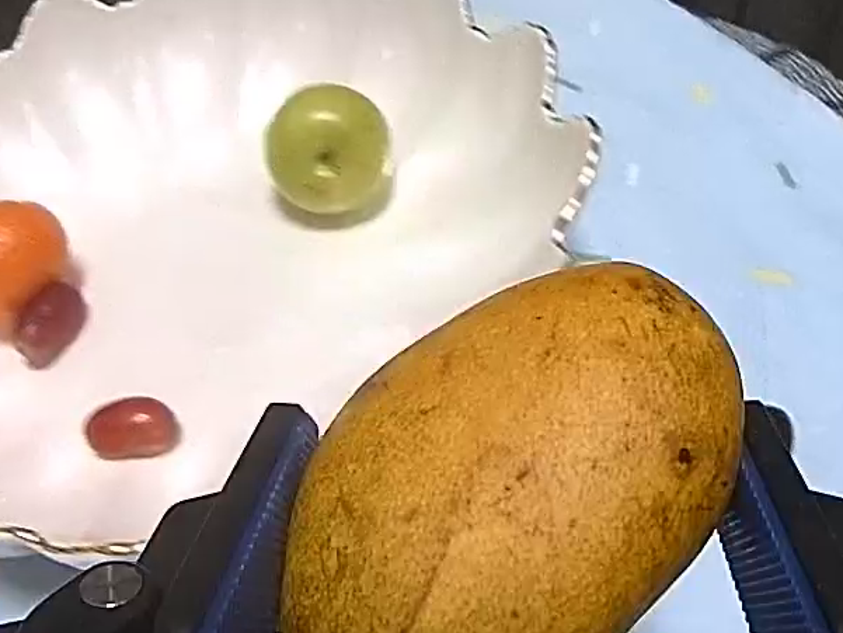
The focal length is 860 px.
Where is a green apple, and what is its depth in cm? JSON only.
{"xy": [327, 148], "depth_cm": 30.2}
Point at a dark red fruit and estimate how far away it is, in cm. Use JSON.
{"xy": [54, 320], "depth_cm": 26.6}
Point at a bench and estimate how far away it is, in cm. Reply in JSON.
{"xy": [804, 257], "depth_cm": 31.3}
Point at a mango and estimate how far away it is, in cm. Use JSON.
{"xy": [509, 524], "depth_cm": 8.7}
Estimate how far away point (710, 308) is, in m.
0.297
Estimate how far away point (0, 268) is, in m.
0.255
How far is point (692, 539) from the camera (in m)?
0.095
